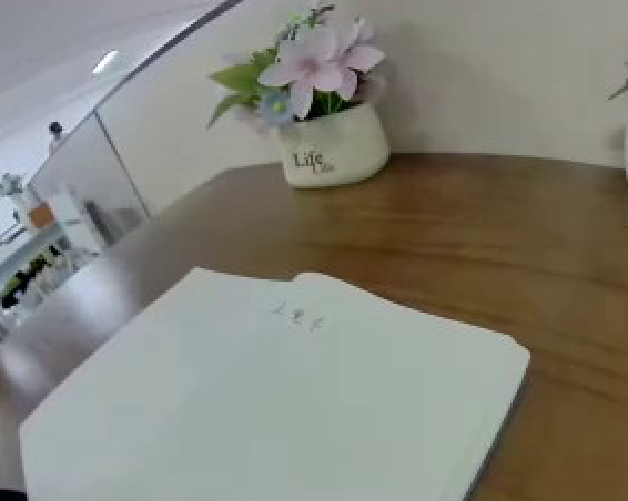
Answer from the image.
Input: Estimate the distance from the camera to the spot at 165,360.
Output: About 199 mm
Input: Give the depth of the notebook at pixel 278,422 relative to the camera.
Output: About 110 mm
Input: Is the spot at 520,318 at a shallower depth than the spot at 200,127?
Output: Yes
Input: Which of the spot at 416,275 and the spot at 538,326 is at the greater distance from the camera?
Output: The spot at 416,275
Input: depth of the spot at 604,98
Output: About 266 mm
Input: How far is the notebook at pixel 278,422 located from the spot at 416,275?
Output: About 132 mm
Input: Looking at this photo, what's the depth of the spot at 36,391?
Output: About 236 mm
